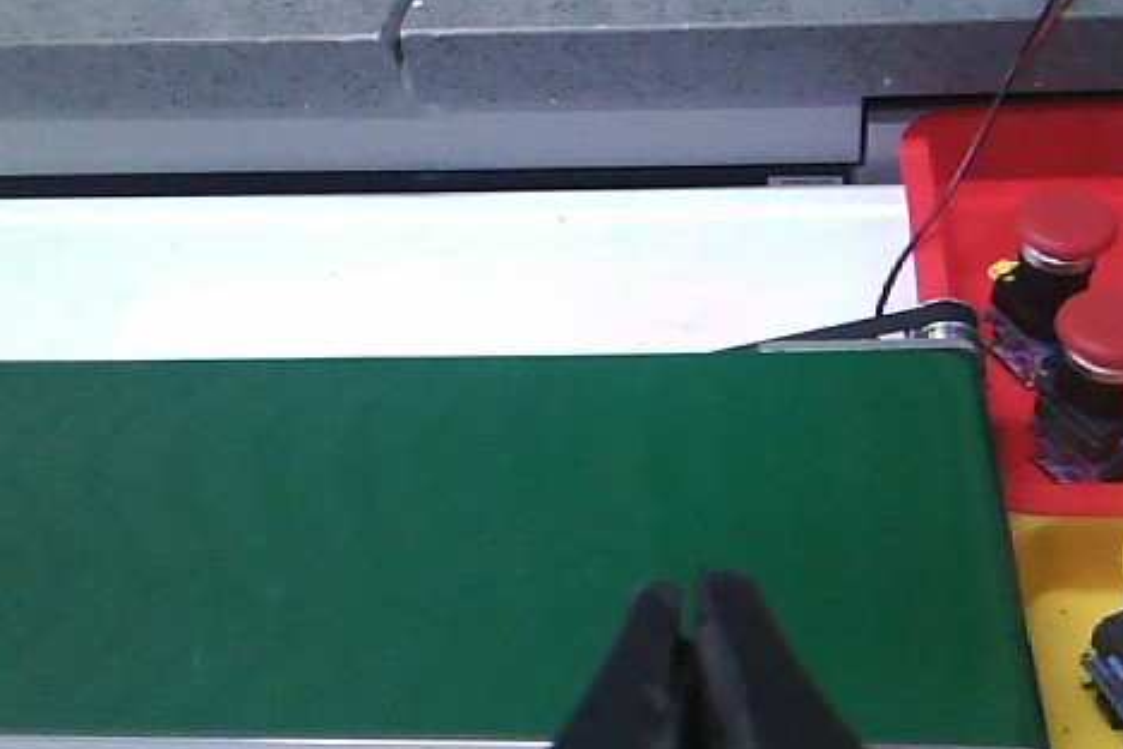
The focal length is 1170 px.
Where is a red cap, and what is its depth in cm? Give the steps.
Position in the image: (1064, 222)
Opposite edges: (1016, 224), (1114, 224)
Size in the image = 1114 - 1016 = 98 px
True size: about 3.6 cm
Depth = focal length * true size / size in the image = 1170 * 3.6 / 98 = 43.0 cm
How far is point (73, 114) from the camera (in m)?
0.593
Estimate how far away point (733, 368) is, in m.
0.410
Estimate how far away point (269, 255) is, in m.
0.591
